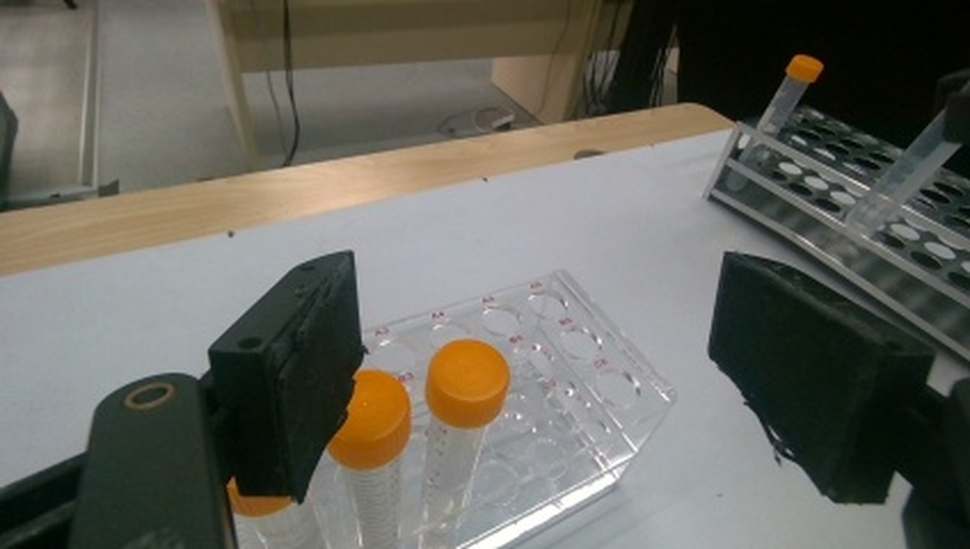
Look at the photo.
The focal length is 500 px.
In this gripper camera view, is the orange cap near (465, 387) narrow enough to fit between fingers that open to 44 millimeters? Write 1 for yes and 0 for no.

1

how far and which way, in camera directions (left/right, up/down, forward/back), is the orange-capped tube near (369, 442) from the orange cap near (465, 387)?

21 millimeters left; 9 millimeters down; 12 millimeters back

